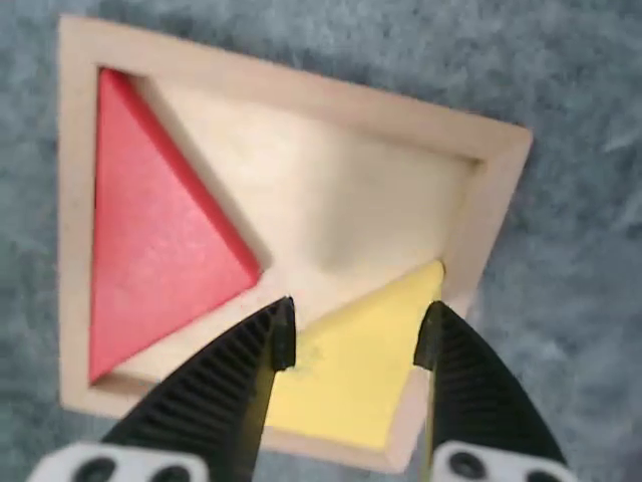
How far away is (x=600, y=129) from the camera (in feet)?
0.406

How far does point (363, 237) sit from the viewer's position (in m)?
0.136

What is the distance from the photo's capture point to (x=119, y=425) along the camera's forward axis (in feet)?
0.262

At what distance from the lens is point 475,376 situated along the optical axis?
3.79 inches

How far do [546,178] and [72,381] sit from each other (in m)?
0.167

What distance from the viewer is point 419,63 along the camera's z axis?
0.120 m

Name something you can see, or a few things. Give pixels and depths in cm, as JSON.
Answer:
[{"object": "wooden tray", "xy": [302, 84], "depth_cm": 11.6}, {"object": "yellow triangle", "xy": [352, 387], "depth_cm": 15.5}]

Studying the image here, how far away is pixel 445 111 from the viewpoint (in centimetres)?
11.8

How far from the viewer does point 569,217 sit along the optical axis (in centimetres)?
13.3

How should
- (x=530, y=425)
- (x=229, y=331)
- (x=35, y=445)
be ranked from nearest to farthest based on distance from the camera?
(x=530, y=425) → (x=229, y=331) → (x=35, y=445)

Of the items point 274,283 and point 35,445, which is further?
point 35,445

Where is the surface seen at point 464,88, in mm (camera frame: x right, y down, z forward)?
(35, -41, 121)

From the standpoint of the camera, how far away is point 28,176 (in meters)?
0.133

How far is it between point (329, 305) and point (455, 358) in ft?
0.172

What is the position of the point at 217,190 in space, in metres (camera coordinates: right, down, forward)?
(-0.033, -0.015, 0.131)

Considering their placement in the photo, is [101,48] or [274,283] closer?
[101,48]

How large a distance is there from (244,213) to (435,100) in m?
0.063

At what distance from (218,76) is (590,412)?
0.533ft
